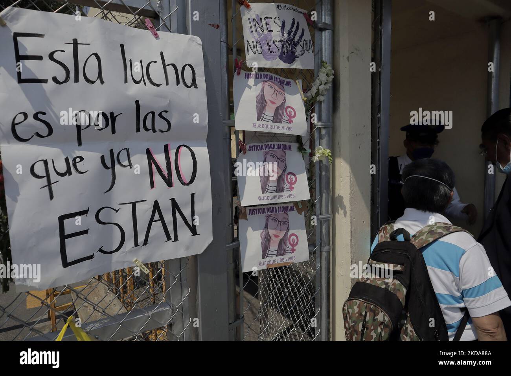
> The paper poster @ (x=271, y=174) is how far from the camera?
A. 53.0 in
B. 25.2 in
A
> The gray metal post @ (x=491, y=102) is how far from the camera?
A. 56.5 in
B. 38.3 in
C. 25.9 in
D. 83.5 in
D
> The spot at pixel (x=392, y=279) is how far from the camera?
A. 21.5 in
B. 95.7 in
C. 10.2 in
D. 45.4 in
D
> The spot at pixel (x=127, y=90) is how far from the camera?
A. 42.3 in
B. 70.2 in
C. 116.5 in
A
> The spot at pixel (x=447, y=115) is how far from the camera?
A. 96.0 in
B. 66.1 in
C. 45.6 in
A
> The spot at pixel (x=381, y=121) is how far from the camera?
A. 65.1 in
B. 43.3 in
A
